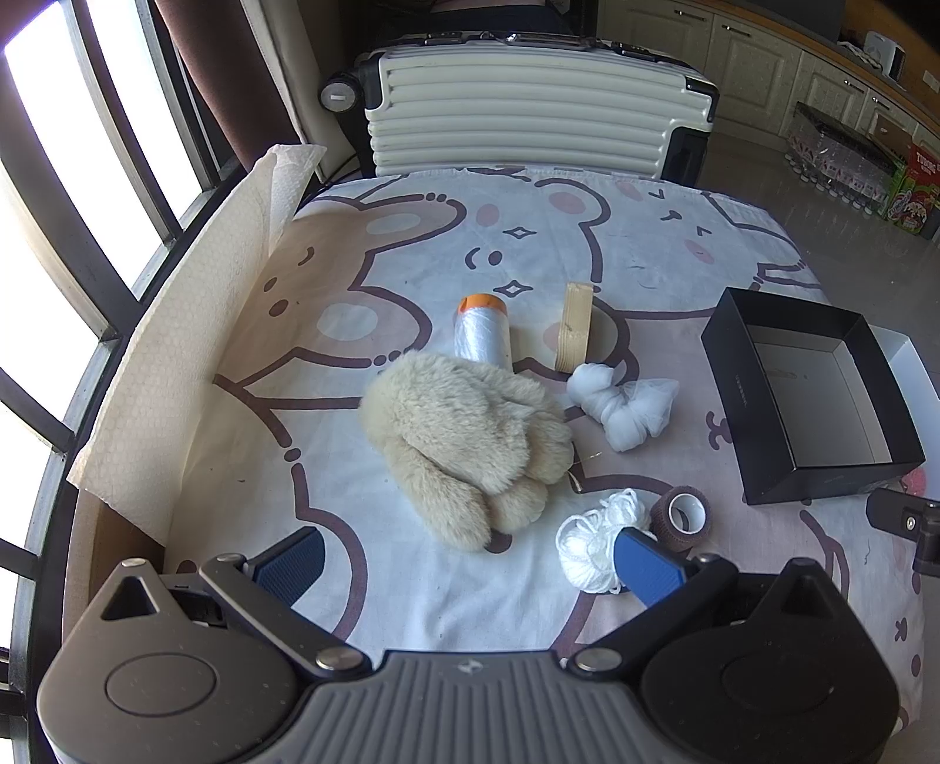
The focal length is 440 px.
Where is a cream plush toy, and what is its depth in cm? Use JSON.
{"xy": [471, 439], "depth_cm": 26.6}
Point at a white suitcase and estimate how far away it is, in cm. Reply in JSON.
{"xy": [458, 99], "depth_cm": 45.0}
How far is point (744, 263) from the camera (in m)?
0.443
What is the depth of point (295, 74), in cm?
37.6
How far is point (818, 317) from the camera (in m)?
0.332
